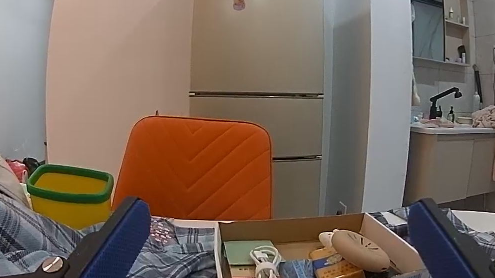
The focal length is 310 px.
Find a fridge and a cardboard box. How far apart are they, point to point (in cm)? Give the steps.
Fridge: pixel (257, 16), depth ~ 113.6 cm
Cardboard box: pixel (293, 237), depth ~ 44.0 cm
Offset in the image plane ~ 56.1 cm
Depth offset = 113.6 - 44.0 = 69.6 cm
Distance = sqrt(offset in the image plane**2 + depth offset**2) = sqrt(56.1**2 + 69.6**2) = 89.4 cm
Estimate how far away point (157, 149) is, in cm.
63.5
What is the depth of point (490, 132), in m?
1.49
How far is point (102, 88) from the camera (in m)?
1.48
